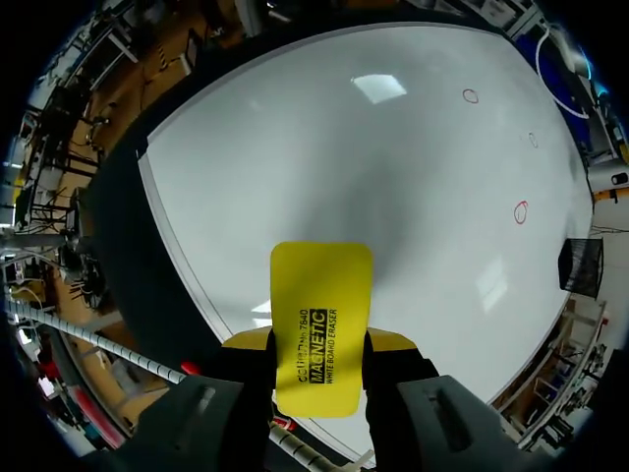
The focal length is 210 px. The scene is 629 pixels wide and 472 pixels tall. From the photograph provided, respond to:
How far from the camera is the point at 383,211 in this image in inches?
6.39

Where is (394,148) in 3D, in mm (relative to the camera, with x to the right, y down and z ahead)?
(66, -81, 161)

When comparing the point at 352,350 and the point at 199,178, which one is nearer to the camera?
the point at 352,350

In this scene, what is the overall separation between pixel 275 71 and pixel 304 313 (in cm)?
22.5

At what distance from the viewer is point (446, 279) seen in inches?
6.42

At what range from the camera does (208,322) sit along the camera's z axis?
16.3 cm

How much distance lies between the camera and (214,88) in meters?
0.160

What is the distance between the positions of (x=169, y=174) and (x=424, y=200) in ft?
0.802

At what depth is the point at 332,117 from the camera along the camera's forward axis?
0.161 metres

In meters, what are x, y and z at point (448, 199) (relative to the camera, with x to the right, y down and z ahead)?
(0.119, -0.038, 0.162)

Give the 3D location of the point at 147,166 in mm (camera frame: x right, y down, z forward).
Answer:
(-192, -82, 161)

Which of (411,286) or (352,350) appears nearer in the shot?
(352,350)

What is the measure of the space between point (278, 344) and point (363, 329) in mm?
40

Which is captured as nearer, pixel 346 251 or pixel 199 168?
pixel 346 251

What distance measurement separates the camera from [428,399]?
4.4cm

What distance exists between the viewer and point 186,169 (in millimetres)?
161

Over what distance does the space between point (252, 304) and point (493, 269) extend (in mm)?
245

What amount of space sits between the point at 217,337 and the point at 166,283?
0.248ft

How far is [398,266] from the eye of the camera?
6.41 inches

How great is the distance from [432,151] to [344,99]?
9.6cm

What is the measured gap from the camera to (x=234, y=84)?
0.160 metres
